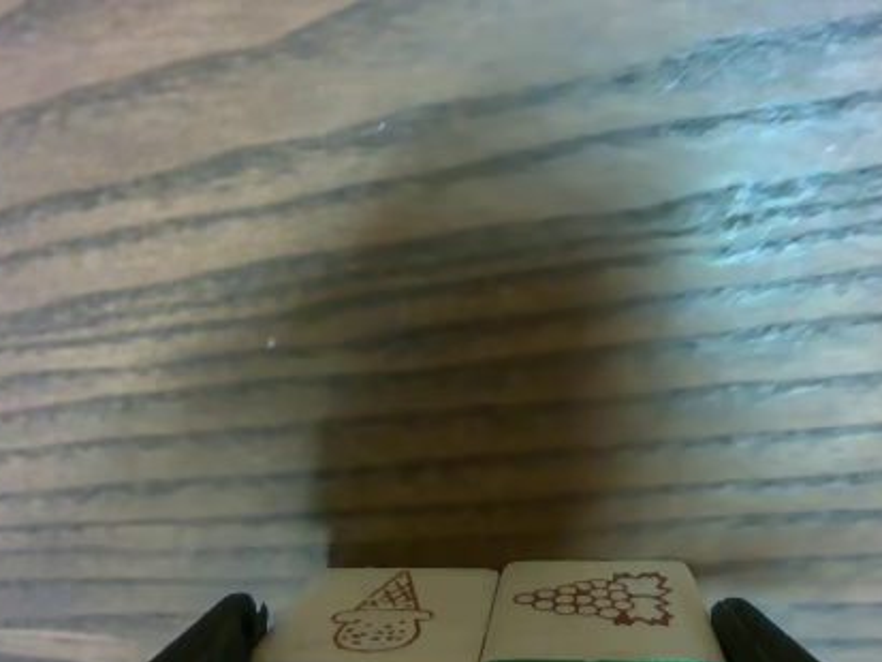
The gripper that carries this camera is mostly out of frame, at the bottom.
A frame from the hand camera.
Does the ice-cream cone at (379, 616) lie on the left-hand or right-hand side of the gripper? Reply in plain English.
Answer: From what I can see, left.
